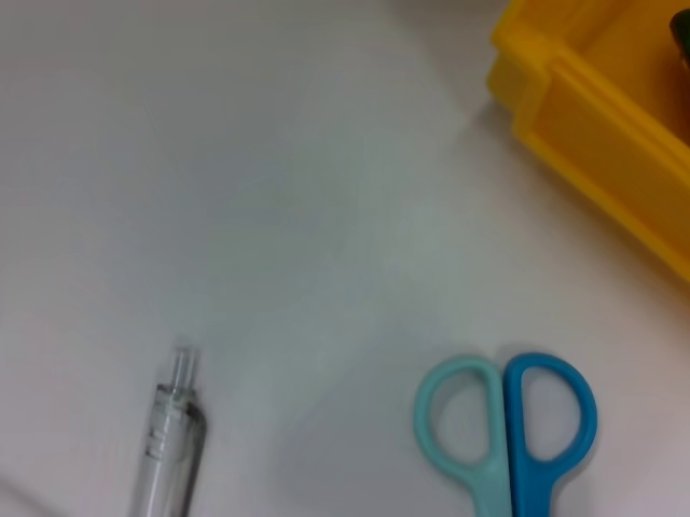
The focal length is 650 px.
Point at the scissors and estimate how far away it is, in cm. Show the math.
Pixel: (509, 471)
Edges: (415, 435), (594, 435)
Span in pixels = 594 - 415 = 179 px
True span ~ 5.1 cm
Distance from the camera = focal length * true span / span in pixels = 650 * 5.1 / 179 = 18.5 cm
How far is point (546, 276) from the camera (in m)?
0.199
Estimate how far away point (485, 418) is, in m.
0.191
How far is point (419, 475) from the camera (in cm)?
18.8
